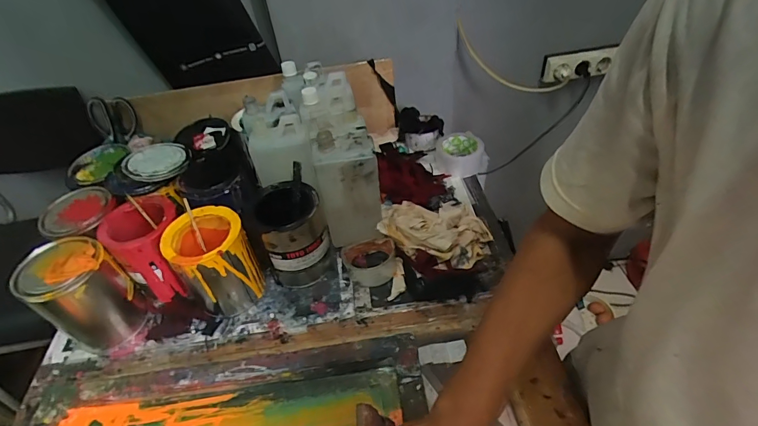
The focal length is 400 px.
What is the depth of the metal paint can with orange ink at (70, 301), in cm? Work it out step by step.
Endpoints: (31, 252), (137, 331)
True span ~ 20.0 cm
Span in the image = sqrt((137 - 31)**2 + (331 - 252)**2) = 132 px
Distance = focal length * true span / span in the image = 400 * 20.0 / 132 = 60.6 cm
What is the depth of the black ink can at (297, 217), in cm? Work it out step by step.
Endpoints: (278, 182), (313, 284)
True span ~ 17.7 cm
Span in the image = sqrt((313 - 278)**2 + (284 - 182)**2) = 108 px
Distance = focal length * true span / span in the image = 400 * 17.7 / 108 = 65.6 cm
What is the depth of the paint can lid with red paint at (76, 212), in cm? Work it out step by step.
Endpoints: (45, 237), (107, 190)
True span ~ 12.4 cm
Span in the image = sqrt((107 - 45)**2 + (237 - 190)**2) = 78 px
Distance = focal length * true span / span in the image = 400 * 12.4 / 78 = 63.6 cm
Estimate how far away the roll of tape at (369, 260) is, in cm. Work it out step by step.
Endpoints: (343, 262), (397, 262)
True span ~ 9.1 cm
Span in the image = 397 - 343 = 54 px
Distance = focal length * true span / span in the image = 400 * 9.1 / 54 = 67.4 cm
